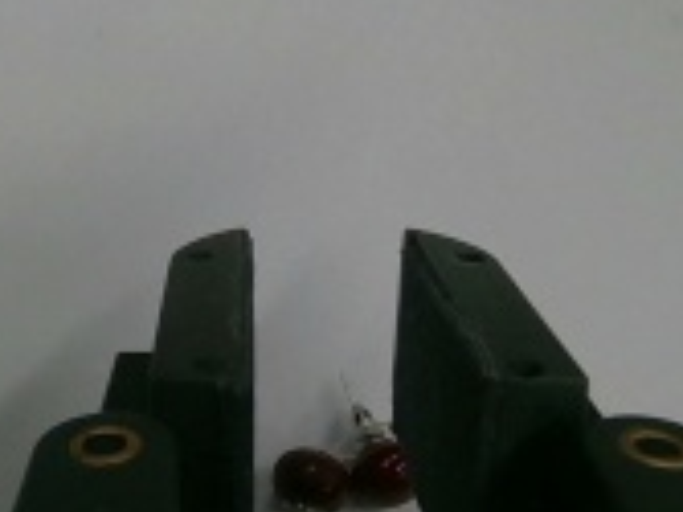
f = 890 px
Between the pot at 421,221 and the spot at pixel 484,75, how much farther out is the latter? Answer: not in view
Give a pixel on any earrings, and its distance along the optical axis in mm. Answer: 337,481, 135 mm
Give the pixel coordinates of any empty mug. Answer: not in this picture
